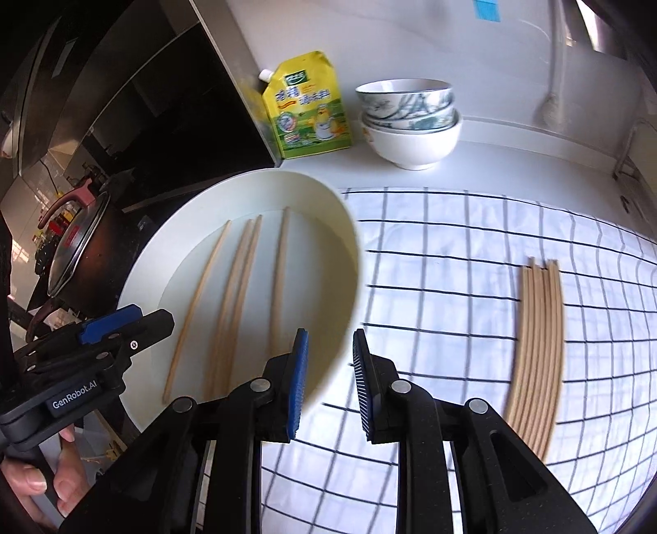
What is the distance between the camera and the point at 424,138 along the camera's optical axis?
0.232 meters

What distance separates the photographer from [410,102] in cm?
20.1

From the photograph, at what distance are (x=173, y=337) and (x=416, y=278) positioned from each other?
10.54 inches

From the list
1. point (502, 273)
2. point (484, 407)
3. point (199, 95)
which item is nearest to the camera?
point (484, 407)

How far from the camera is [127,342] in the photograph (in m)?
0.103

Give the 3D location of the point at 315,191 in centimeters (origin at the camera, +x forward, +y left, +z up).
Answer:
(22.8, 1.3, 8.4)

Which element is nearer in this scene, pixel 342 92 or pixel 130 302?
pixel 130 302

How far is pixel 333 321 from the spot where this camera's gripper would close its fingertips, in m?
0.077

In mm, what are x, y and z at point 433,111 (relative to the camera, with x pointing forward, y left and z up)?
(208, -110, 180)

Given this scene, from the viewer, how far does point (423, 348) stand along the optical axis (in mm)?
196

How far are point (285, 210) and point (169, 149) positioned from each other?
32.4 cm

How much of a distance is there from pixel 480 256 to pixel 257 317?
0.739ft

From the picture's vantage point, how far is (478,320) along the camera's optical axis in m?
0.193

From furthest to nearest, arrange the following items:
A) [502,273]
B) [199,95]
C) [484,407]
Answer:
1. [199,95]
2. [502,273]
3. [484,407]

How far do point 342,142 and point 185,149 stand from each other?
0.290 metres

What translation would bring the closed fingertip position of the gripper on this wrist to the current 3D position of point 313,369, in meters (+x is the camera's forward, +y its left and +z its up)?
(0.060, 0.014, -0.033)

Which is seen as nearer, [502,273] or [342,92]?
[502,273]

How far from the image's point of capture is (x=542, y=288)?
18.2cm

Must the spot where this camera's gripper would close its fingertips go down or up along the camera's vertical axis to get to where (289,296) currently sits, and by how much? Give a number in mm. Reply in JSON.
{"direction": "up", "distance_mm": 21}

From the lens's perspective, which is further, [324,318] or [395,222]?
[395,222]

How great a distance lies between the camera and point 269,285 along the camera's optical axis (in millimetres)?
241

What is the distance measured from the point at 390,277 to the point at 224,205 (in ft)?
0.713

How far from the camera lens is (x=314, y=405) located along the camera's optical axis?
12.5 centimetres

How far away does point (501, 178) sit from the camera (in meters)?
0.268

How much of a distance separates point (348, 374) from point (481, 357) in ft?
0.376

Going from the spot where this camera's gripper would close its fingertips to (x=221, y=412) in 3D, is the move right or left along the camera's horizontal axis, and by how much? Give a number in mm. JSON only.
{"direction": "left", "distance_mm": 35}

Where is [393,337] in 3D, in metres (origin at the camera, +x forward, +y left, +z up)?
(0.208, -0.055, -0.049)
